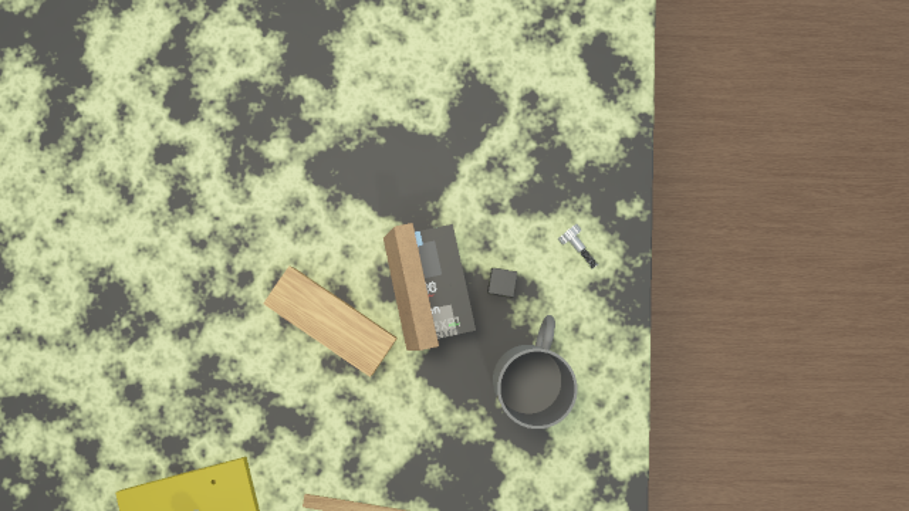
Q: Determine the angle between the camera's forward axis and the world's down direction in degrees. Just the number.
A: 4
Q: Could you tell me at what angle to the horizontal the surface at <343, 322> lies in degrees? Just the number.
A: 0
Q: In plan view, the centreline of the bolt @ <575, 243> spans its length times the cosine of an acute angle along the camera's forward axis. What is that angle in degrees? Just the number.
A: 38
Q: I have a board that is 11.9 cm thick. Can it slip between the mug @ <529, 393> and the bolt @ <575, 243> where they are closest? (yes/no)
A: No
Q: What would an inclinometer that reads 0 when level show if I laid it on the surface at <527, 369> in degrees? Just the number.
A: 0
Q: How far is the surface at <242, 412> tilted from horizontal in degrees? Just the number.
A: 0
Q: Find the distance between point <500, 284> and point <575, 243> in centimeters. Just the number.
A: 9.9
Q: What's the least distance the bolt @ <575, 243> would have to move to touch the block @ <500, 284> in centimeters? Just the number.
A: 6.0
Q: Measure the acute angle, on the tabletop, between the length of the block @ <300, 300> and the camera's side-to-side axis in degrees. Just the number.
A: 34
